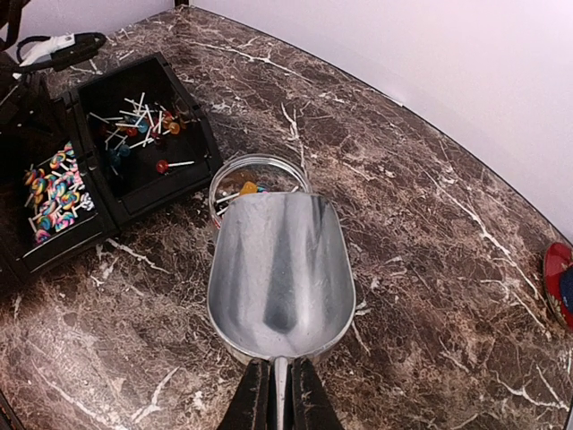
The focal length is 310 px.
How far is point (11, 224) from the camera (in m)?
0.235
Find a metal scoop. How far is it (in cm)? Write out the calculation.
Pixel: (281, 302)
Edges: (209, 311), (354, 311)
Apparent size = 354 - 209 = 145 px
True size ≈ 5.6 cm
Depth = focal length · true size / apparent size = 310 · 5.6 / 145 = 12.0 cm
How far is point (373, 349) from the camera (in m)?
0.281
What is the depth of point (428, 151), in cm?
44.2
